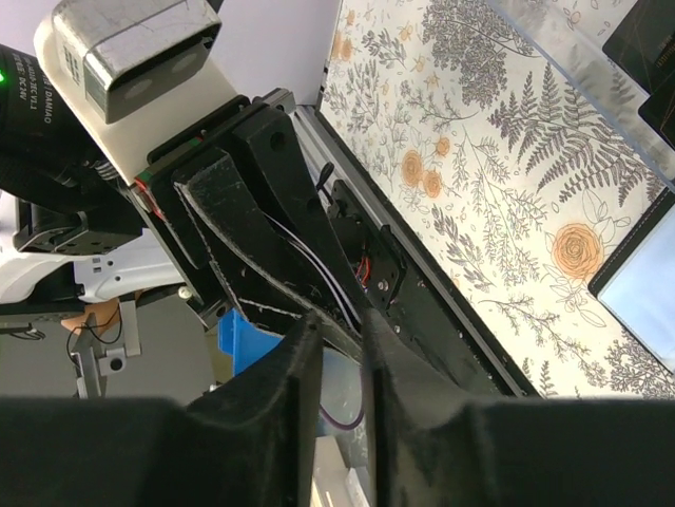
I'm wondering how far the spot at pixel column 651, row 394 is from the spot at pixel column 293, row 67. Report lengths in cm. 65.8 cm
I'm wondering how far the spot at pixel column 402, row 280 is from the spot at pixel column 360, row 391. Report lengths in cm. 21.3 cm
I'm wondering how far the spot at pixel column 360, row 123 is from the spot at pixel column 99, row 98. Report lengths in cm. 48.2 cm
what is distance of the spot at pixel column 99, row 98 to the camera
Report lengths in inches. 5.4 in
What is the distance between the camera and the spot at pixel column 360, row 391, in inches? 25.7 in
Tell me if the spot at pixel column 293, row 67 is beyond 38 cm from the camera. Yes
